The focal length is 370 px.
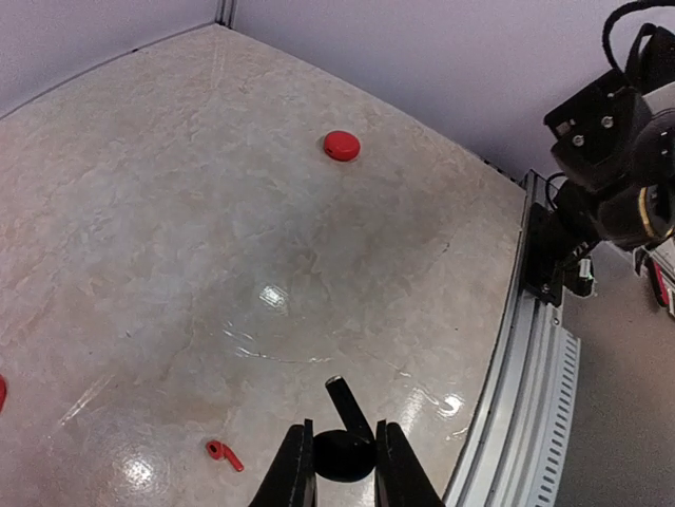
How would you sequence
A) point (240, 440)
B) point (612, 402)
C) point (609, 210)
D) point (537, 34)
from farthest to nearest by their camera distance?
point (537, 34), point (612, 402), point (240, 440), point (609, 210)

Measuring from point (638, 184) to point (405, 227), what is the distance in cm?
34.5

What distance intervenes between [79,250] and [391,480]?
350 millimetres

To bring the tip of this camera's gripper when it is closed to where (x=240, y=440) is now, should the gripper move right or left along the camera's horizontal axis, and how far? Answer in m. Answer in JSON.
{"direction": "left", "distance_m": 0.076}

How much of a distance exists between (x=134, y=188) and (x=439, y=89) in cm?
54.4

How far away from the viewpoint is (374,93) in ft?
2.289

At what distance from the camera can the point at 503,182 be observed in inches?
22.88

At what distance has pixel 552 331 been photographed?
410 mm

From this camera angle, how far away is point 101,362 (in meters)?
0.250

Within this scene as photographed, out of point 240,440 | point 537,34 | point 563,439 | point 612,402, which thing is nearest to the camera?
point 240,440

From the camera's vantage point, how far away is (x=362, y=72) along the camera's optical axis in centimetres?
67.7

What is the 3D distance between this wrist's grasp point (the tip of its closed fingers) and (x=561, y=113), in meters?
0.210

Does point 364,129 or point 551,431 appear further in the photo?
point 364,129

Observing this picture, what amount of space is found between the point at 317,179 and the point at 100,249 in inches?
10.22

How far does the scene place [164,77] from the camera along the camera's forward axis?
492mm

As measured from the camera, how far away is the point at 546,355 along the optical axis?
385mm

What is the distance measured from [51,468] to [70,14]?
0.596 meters

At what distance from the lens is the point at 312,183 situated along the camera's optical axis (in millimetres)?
439

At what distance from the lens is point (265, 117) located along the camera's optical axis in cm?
49.1

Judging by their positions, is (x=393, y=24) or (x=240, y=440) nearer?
(x=240, y=440)

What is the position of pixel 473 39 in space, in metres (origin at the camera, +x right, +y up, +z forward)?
(0.231, 0.368, 0.540)

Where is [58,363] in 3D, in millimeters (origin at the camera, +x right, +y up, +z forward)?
(-229, -89, 235)

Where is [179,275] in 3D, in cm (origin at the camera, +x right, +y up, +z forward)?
(-14.4, -1.9, 31.9)

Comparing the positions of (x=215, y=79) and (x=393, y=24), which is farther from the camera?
(x=393, y=24)

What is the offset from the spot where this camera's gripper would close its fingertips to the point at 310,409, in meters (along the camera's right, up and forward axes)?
(-0.024, -0.075, 0.190)

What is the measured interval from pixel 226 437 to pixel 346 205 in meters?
0.283

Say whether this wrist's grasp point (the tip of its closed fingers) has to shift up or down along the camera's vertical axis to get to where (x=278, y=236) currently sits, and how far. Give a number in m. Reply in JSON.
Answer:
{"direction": "up", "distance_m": 0.069}
